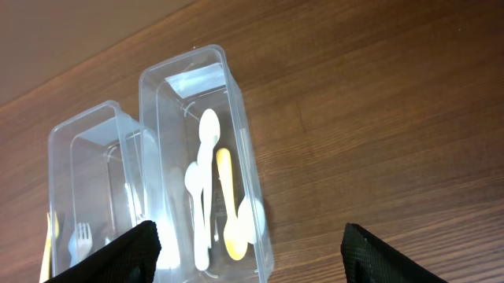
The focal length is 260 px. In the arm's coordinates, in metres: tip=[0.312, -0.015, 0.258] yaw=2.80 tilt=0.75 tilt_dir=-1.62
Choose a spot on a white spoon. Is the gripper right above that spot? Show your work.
White spoon: at (193, 180)
Where the gripper would land: (301, 219)
Gap right in the picture ≈ -0.162 m
Gap up in the picture ≈ 0.057 m
Picture right, in the arm's axes = (cos(yaw), sin(yaw)) = (cos(2.80), sin(2.80)) = (-0.942, 0.335)
Picture up, in the arm's axes = (-sin(yaw), cos(yaw)) = (-0.335, -0.942)
Move = gap right × picture right + gap up × picture up = -0.162 × (-0.942, 0.335) + 0.057 × (-0.335, -0.942) = (0.134, -0.108) m
Target = tip + move = (0.312, -0.015) + (0.134, -0.108) = (0.446, -0.123) m
Distance to move = √(0.134² + (-0.108)²) = 0.172 m
Lined up (within 0.02 m)? 0.172 ≥ 0.02, so no
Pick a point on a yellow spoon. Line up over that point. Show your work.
Yellow spoon: at (237, 244)
Where the gripper would land: (301, 219)
Gap right in the picture ≈ -0.086 m
Gap up in the picture ≈ -0.033 m
Picture right, in the arm's axes = (cos(yaw), sin(yaw)) = (cos(2.80), sin(2.80)) = (-0.942, 0.335)
Picture up, in the arm's axes = (-sin(yaw), cos(yaw)) = (-0.335, -0.942)
Move = gap right × picture right + gap up × picture up = -0.086 × (-0.942, 0.335) + (-0.033) × (-0.335, -0.942) = (0.092, 0.002) m
Target = tip + move = (0.312, -0.015) + (0.092, 0.002) = (0.404, -0.013) m
Distance to move = √(0.092² + 0.002²) = 0.092 m
Lined up already (within 0.02 m)? 0.092 ≥ 0.02, so no
